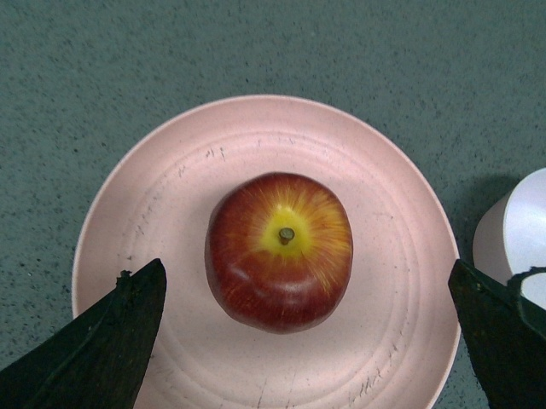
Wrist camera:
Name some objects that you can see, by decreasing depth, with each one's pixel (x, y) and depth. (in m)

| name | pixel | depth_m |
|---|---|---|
| white cup | [520, 239] | 0.255 |
| pink plate | [392, 342] | 0.210 |
| red apple | [278, 256] | 0.148 |

